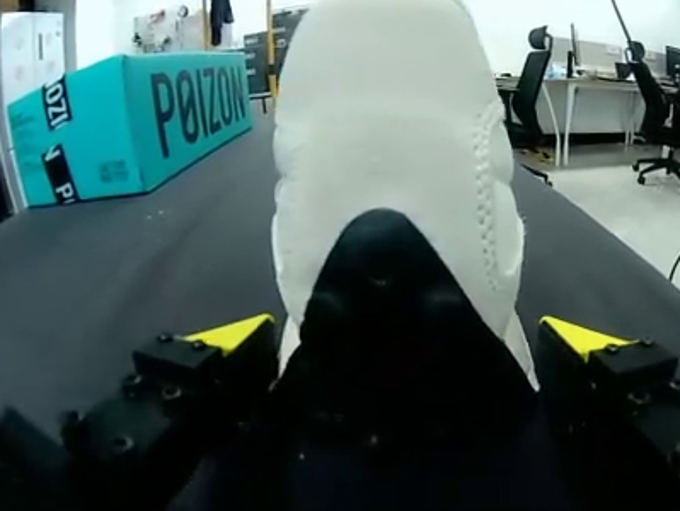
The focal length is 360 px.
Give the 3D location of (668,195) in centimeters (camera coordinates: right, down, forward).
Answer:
(232.2, -33.4, 174.0)

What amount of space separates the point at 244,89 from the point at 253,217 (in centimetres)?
49.6

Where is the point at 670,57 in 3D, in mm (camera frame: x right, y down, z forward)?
(3434, -1980, 2110)

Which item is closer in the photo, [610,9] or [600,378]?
[600,378]

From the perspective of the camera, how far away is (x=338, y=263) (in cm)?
6.9

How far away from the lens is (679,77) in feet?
6.984

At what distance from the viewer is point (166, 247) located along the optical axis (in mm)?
239

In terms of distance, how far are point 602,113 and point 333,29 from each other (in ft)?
12.875

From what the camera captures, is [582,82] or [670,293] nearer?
[670,293]

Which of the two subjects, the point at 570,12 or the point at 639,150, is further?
the point at 639,150

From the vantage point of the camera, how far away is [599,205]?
1.778 metres

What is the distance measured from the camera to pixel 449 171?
0.063m

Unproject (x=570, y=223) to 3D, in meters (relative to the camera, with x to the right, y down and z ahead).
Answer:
(0.152, -0.017, 0.204)

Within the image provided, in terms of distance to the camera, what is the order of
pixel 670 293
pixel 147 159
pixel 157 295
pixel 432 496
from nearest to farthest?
pixel 432 496
pixel 670 293
pixel 157 295
pixel 147 159

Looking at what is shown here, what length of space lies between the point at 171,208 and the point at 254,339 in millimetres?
265

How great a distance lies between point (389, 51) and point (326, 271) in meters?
0.044

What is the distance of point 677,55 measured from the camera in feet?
6.668

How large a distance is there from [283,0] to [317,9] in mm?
3351

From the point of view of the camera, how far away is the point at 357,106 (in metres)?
0.064

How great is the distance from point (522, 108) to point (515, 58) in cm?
123.8

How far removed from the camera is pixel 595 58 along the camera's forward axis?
2.509 m

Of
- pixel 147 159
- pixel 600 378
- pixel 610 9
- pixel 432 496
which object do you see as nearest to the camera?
pixel 600 378

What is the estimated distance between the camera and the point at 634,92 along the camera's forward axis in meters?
2.444
